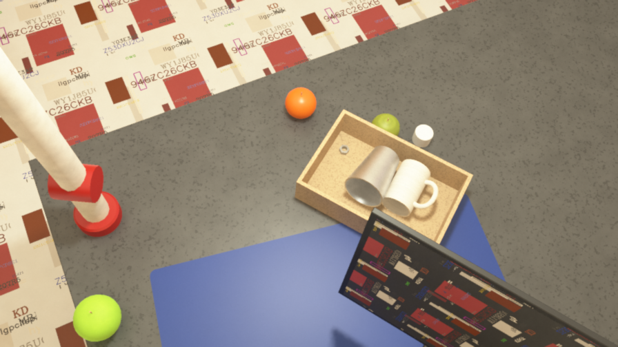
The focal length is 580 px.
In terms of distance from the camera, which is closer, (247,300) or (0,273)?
(247,300)

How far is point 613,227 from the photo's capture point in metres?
1.23

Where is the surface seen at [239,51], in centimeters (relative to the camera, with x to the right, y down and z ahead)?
(-26.1, -46.1, 218.2)

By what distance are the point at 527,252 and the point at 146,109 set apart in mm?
1385

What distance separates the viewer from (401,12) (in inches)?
91.23

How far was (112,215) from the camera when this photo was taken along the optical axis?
1.13m

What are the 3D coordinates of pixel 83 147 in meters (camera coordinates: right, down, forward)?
(-0.482, -0.055, 1.236)

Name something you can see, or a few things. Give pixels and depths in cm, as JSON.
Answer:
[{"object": "cup", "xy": [374, 174], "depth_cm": 114.1}, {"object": "cylinder", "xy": [422, 135], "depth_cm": 126.1}, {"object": "mug", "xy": [408, 188], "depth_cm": 116.4}]

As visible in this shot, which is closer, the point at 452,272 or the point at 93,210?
the point at 452,272

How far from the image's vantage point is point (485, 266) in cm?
117.2

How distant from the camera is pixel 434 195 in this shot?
3.815 ft

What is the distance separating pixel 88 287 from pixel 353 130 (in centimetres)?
62.4

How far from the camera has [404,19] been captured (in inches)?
90.65

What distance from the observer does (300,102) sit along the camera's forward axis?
1.25 metres

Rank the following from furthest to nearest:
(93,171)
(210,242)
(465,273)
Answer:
(210,242) → (93,171) → (465,273)

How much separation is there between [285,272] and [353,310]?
149 mm

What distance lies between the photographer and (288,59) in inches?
85.80

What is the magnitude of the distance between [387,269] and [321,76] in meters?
0.68
